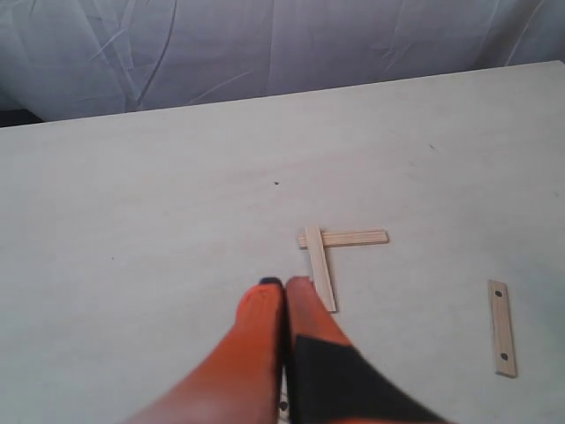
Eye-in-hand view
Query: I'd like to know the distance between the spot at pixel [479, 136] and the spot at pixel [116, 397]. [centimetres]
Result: The distance from the spot at pixel [479, 136] to the spot at pixel [116, 397] is 63.1 centimetres.
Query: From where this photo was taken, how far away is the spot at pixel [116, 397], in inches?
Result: The estimated depth of the spot at pixel [116, 397] from the camera is 15.4 inches.
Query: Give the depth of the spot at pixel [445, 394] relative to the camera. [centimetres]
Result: Along the camera's viewing axis, the spot at pixel [445, 394] is 42.2 centimetres out.
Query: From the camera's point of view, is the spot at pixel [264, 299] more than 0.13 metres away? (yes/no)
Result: no
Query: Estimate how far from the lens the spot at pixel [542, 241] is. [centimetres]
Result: The distance from the camera to the spot at pixel [542, 241] is 56.9 centimetres.
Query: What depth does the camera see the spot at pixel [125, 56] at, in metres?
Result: From where the picture was taken, the spot at pixel [125, 56] is about 0.744 metres away.
